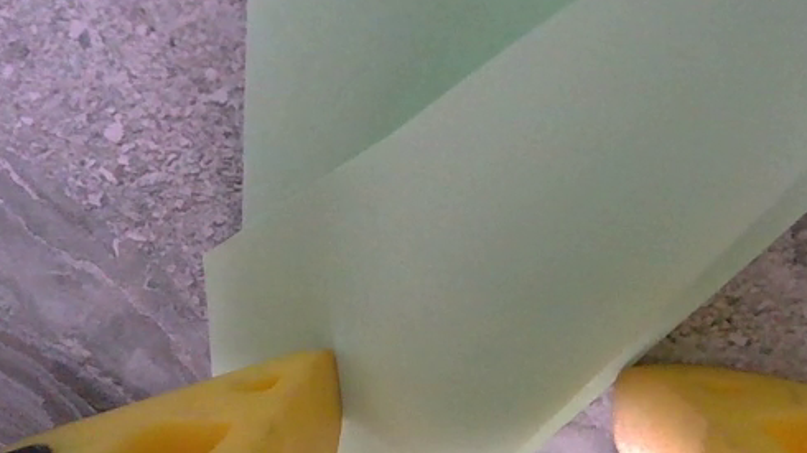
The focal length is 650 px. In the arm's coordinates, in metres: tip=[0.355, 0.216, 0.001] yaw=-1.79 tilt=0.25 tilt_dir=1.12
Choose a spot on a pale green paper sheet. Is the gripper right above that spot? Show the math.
Pale green paper sheet: at (499, 252)
Going straight down, the gripper lands at: (500, 377)
Gap right in the picture ≈ 0.001 m
Gap up in the picture ≈ 0.023 m
Picture right, in the arm's axes = (cos(yaw), sin(yaw)) = (cos(-1.79), sin(-1.79)) = (-0.217, -0.976)
Picture up, in the arm's axes = (-sin(yaw), cos(yaw)) = (0.976, -0.217)
Move = gap right · picture right + gap up · picture up = 0.001 · (-0.217, -0.976) + 0.023 · (0.976, -0.217) = (0.022, -0.006) m
New position = tip + move = (0.355, 0.216) + (0.022, -0.006) = (0.377, 0.210) m
Distance to move = √(0.022² + (-0.006)²) = 0.023 m
Lined up (within 0.02 m)? 0.023 ≥ 0.02, so no
